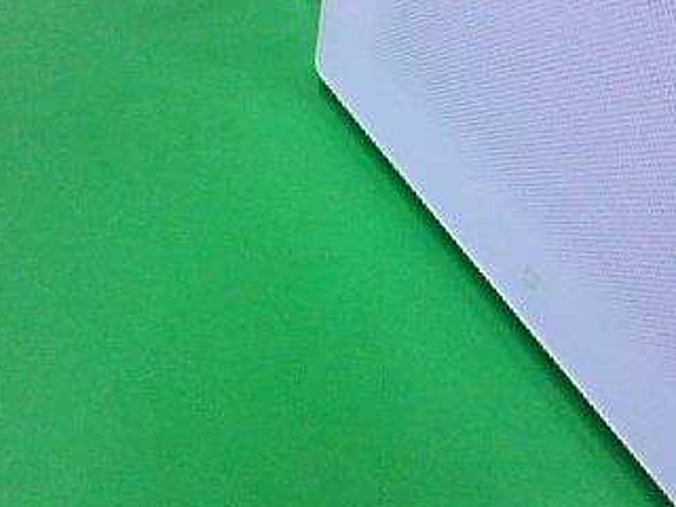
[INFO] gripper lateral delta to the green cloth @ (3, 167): 12.3cm left.
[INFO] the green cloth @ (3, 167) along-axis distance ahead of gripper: 34.2cm.
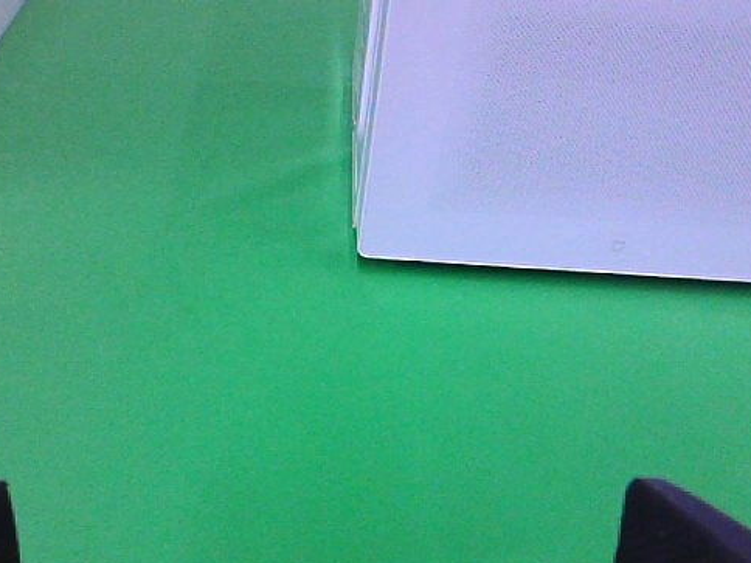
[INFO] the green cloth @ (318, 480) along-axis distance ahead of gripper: 24.3cm.
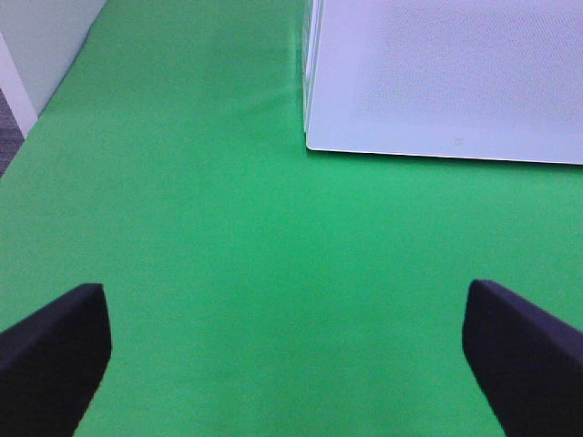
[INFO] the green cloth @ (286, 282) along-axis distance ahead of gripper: 26.0cm.
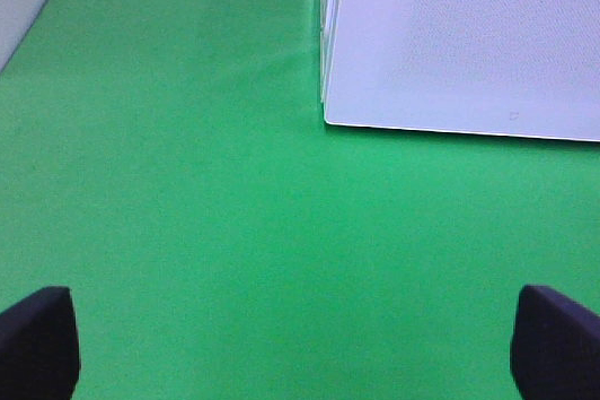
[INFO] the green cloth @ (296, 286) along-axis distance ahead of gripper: 24.3cm.
